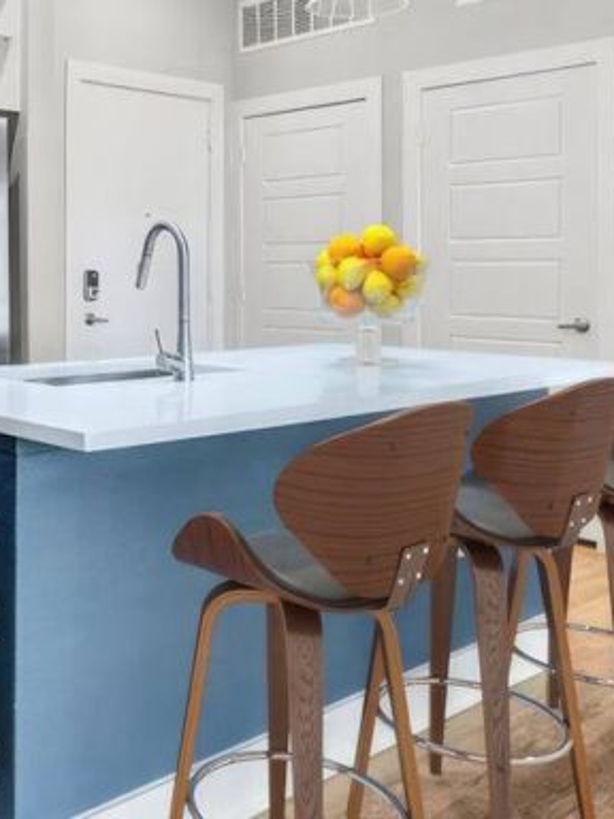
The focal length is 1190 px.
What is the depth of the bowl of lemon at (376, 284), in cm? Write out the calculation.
Opposite edges: (371, 223), (371, 364)
Physical size ≈ 35.4 cm
Size in the image = 364 - 223 = 141 px
Depth = focal length * physical size / size in the image = 1190 * 35.4 / 141 = 298.8 cm
